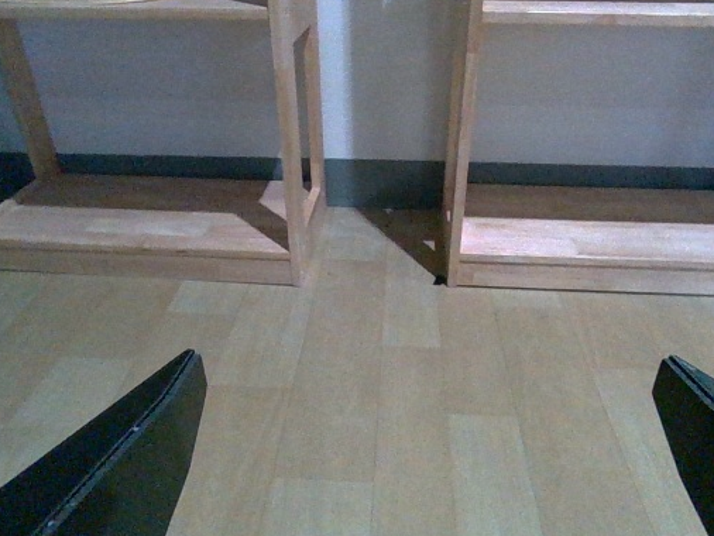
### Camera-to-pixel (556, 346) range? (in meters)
0.863

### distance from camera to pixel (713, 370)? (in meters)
0.832

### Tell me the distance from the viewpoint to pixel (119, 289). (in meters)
0.992

